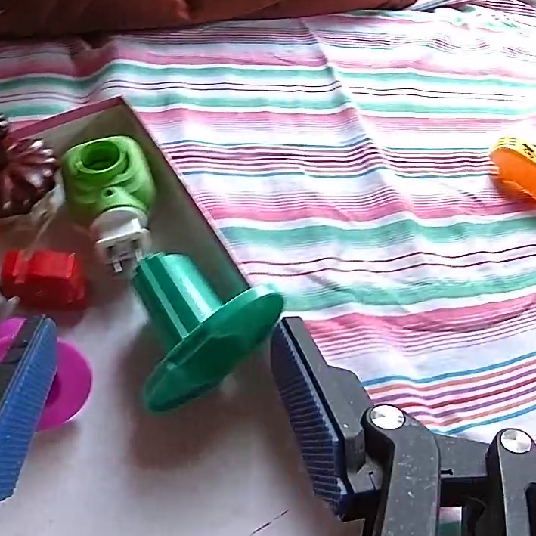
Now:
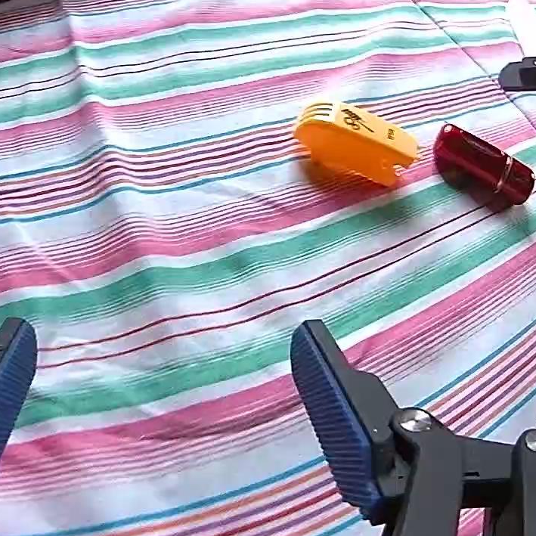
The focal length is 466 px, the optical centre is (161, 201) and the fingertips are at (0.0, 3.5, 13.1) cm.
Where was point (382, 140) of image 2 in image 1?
out of view
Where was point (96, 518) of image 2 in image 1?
[380, 373]
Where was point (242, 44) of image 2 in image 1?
[446, 90]
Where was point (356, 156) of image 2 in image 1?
[528, 177]
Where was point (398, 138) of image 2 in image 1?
out of view
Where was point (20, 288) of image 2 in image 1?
[317, 218]
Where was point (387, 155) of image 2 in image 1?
out of view
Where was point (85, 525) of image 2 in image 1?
[372, 378]
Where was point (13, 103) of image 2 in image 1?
[288, 97]
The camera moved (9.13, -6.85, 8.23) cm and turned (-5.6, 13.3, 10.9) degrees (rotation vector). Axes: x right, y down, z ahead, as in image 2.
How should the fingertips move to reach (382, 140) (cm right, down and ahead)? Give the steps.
In image 1: out of view, so can't triangulate
Depth ≈ 22.5 cm
Right of the camera ≈ 11.7 cm
Down from the camera ≈ -3.2 cm
From the fingertips = (right, down, depth) − fingertips = (11.7, -3.2, 22.5) − (0.0, 3.5, 13.1) = (11.7, -6.7, 9.4) cm
Would the fingertips close on that exact spot? no
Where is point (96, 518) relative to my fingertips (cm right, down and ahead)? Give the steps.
In image 1: (380, 373)
Lens distortion: too large to triangulate
Depth ≈ 13.8 cm
Right of the camera ≈ -2.3 cm
Down from the camera ≈ 11.4 cm
From the fingertips = (right, down, depth) − fingertips = (-2.3, 11.4, 13.8) − (0.0, 3.5, 13.1) = (-2.3, 7.9, 0.7) cm
Would the fingertips close on that exact spot? no
